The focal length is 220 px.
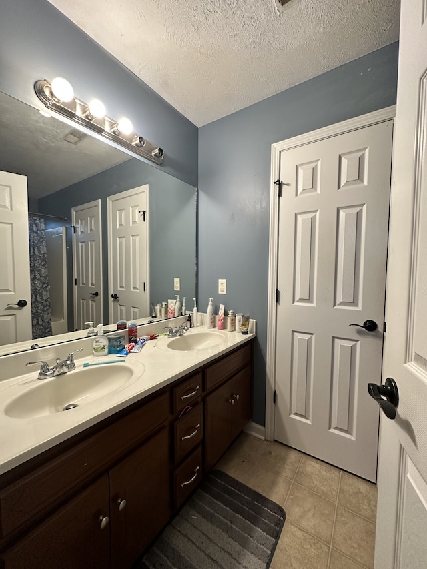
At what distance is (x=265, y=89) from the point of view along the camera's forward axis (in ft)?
5.01

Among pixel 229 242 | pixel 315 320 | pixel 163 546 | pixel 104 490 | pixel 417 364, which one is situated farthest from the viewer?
pixel 229 242

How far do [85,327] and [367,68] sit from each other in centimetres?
221

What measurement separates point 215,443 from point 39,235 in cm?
151

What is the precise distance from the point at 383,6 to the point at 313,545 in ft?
8.46

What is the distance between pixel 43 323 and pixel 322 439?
186 centimetres

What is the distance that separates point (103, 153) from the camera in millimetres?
1319

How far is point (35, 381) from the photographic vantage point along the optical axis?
0.94 metres

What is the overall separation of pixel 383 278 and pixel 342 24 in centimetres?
134

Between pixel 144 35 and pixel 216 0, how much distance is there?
411 mm

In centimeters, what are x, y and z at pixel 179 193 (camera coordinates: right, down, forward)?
(-28, -76, 186)

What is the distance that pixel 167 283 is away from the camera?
5.95 feet

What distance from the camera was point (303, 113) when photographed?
1.48 metres

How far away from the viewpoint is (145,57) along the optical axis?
1300 millimetres

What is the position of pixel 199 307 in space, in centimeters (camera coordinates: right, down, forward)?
(-12, 21, 201)

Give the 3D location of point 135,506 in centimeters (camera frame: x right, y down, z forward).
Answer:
(-31, 88, 88)

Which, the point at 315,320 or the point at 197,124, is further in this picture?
the point at 197,124

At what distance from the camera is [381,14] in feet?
3.55

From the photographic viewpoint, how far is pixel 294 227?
1.53 m

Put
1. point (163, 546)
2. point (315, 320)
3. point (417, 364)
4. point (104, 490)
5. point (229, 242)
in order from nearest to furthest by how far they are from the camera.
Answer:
point (417, 364)
point (104, 490)
point (163, 546)
point (315, 320)
point (229, 242)

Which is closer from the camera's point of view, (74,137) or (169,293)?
(74,137)

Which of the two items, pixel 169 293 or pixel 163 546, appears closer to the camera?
pixel 163 546

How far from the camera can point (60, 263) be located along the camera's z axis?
117 centimetres
